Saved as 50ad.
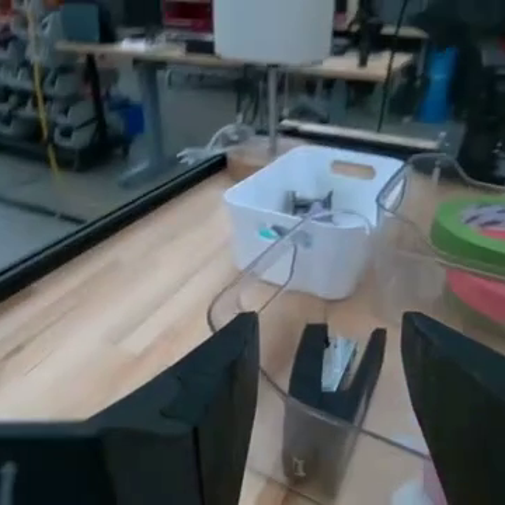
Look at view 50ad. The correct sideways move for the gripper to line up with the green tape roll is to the right.
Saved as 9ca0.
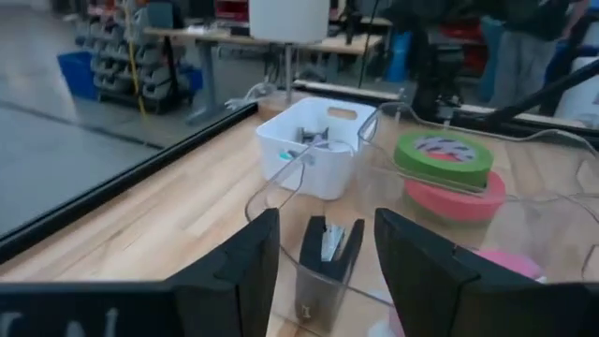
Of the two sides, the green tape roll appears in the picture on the right.
